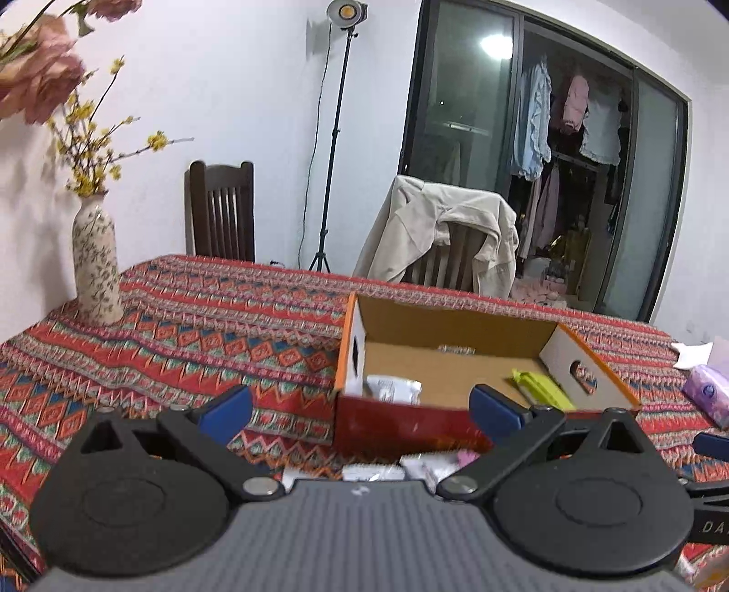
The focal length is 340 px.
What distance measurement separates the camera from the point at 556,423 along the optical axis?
8.0 cm

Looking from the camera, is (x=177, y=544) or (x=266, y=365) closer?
(x=177, y=544)

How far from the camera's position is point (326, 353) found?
1.440 ft

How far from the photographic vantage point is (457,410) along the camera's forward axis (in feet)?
0.824

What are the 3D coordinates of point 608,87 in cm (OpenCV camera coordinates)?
(224.3, -196.3, 199.3)

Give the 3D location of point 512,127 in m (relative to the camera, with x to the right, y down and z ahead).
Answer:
(0.943, -1.101, 1.775)

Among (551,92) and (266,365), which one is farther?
(551,92)

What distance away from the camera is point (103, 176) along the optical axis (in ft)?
1.111

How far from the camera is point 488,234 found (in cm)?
118.8

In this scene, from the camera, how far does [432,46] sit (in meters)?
1.608

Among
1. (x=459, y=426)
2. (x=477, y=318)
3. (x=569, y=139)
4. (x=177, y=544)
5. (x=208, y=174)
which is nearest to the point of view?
(x=177, y=544)

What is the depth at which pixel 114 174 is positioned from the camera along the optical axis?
1.281 ft

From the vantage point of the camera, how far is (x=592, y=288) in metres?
3.058

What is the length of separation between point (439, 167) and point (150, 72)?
1.779 m

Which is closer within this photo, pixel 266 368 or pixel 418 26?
pixel 266 368

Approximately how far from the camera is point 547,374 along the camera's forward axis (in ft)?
1.473

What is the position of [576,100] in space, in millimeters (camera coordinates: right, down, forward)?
(1715, -1622, 1956)

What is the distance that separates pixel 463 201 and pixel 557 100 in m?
2.054

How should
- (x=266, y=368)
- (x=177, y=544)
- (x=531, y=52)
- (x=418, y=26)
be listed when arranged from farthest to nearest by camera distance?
(x=531, y=52) > (x=418, y=26) > (x=266, y=368) > (x=177, y=544)

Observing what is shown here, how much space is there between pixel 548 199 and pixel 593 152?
73.2 cm

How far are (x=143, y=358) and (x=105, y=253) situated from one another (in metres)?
0.166

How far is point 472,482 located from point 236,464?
0.051 meters

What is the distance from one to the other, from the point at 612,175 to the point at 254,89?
3775 millimetres
